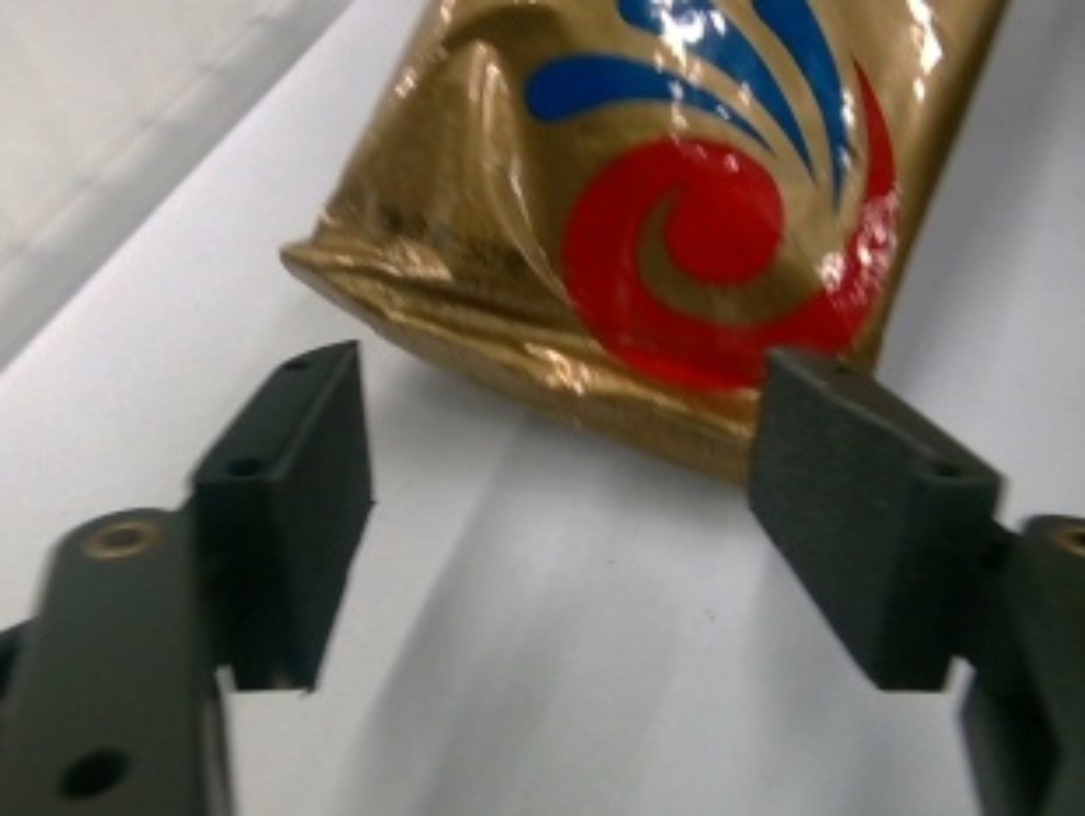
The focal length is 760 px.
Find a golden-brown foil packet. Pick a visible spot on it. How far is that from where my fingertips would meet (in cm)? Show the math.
Where the fingertips would meet: at (579, 434), depth ~ 11.2 cm
Golden-brown foil packet: at (621, 215), depth ~ 12.1 cm
Forward = object depth - fingertip depth = 12.1 - 11.2 = 0.9 cm
Right of the fingertips ~ 0.8 cm
Down from the fingertips ~ -3.5 cm
Straight-line distance = sqrt(forward**2 + right**2 + down**2) = sqrt(0.9**2 + 0.8**2 + (-3.5)**2) = 3.7 cm
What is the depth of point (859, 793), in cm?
10.6
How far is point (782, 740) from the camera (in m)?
0.111
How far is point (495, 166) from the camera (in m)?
0.121
